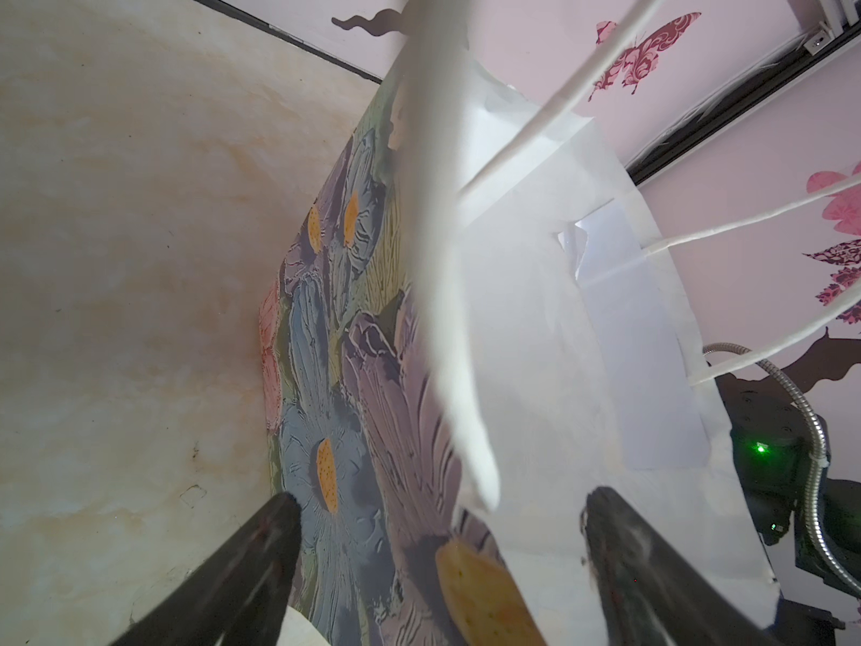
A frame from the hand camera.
Q: alignment move for the painterly-print paper bag seen at (404,575), in meters?
A: That's 0.010 m to the left and 0.023 m down.
Q: What depth would a depth sensor at the camera report for the painterly-print paper bag seen at (404,575), in meters?
A: About 0.103 m.
